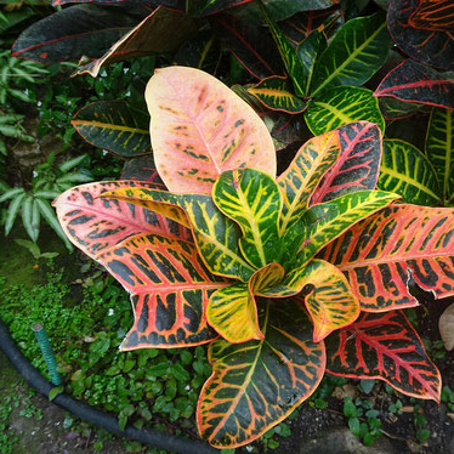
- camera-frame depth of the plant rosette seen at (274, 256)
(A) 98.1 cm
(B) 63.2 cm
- (B) 63.2 cm
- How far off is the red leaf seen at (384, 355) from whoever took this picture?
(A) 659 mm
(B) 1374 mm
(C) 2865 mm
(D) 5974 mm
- (A) 659 mm
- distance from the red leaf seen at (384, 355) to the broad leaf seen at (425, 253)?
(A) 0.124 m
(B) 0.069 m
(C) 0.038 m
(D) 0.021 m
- (A) 0.124 m
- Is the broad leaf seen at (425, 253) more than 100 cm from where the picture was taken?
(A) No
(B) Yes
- (A) No
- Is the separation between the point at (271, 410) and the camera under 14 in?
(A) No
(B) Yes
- (A) No
